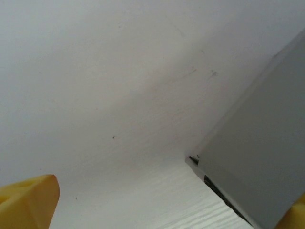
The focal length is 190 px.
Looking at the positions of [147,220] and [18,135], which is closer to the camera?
[147,220]

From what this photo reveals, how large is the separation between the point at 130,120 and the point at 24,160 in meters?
0.13

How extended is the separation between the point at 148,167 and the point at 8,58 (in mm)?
210

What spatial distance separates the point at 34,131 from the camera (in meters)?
0.21

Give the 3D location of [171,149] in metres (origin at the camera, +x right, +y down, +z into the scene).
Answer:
(0.021, 0.036, 0.194)

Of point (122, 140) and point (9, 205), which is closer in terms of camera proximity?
point (9, 205)

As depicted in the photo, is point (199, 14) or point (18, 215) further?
point (199, 14)

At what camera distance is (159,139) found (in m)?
0.20

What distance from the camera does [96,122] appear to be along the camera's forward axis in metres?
0.20

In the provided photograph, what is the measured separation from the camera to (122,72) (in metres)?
0.21

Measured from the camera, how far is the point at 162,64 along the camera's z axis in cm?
20.7

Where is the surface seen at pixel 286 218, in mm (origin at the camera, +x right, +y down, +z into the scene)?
(49, 38, 67)

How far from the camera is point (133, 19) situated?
0.712 ft

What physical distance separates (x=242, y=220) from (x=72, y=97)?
0.22 metres

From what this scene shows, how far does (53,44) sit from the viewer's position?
22.1 cm

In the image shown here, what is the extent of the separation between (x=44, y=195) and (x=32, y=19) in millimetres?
233

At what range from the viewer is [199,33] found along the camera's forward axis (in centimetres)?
20.8
